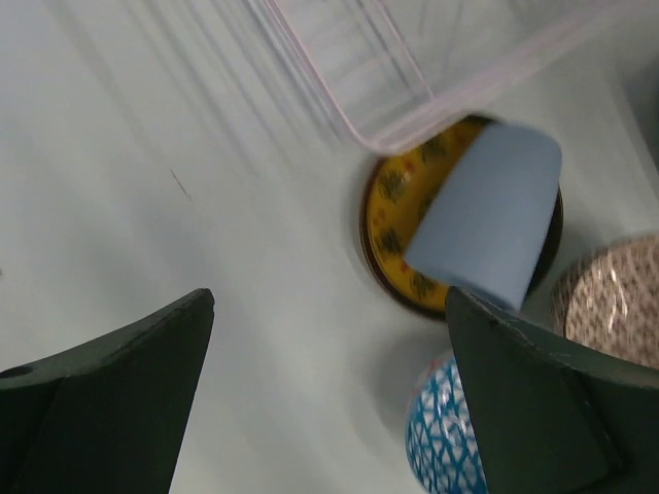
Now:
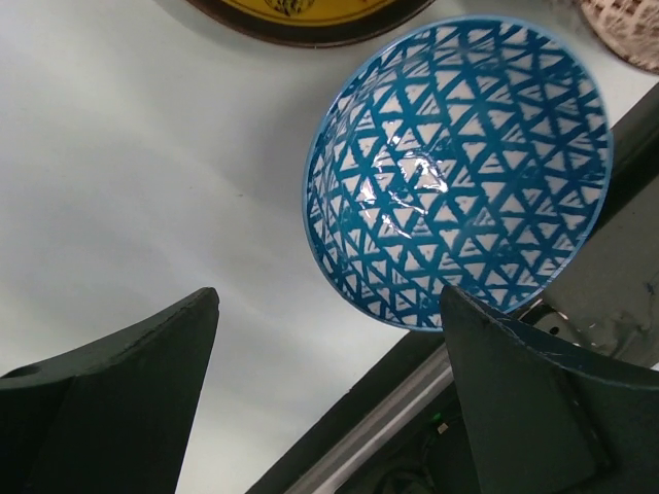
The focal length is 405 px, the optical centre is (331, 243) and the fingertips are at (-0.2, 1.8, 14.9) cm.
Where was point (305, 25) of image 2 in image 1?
[427, 307]
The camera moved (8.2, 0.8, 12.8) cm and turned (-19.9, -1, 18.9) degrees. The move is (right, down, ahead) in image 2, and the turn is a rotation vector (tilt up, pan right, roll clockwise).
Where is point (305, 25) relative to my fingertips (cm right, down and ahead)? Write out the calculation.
In image 1: (427, 307)
Lens distortion: small
With the camera's turn undone = (427, 307) rotated by (19.9, 1, -18.9) degrees = (429, 130)
Shift in x = 429 - 305 = 124 px
Pixels from centre = 429 - 331 = 98 px
Depth = (focal length · move right - pixels from centre · move ahead) / shift = (405 · 8.2 - 98 · 12.8) / 124 = (3321 - 1254.4) / 124 = 2066.6 / 124 = 16.7 cm
Right of the camera = (x - centre x) · depth / focal length = (305 - 331) · 16.7 / 405 = -1.1 cm
Down from the camera = (y - centre y) · depth / focal length = (25 - 243) · 16.7 / 405 = -9.0 cm
Offset = (right, down, depth) - fingertips = (-1.1, -9.0, 16.7) - (-0.2, 1.8, 14.9) = (-0.9, -10.8, 1.8) cm
Is that point where the fingertips would close? no
